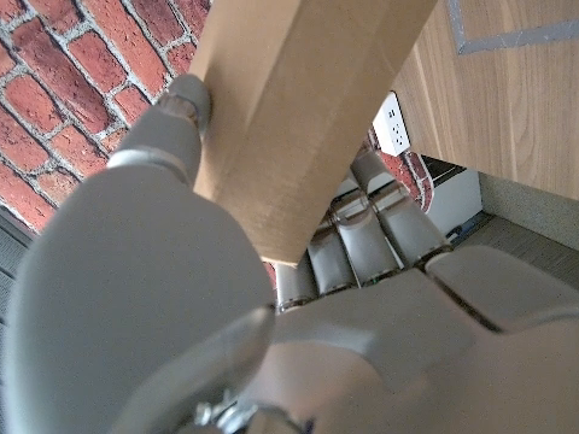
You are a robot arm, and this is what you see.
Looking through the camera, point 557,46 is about 30.4cm away.
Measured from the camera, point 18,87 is 50.2cm away.
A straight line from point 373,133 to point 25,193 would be 78.4cm long.
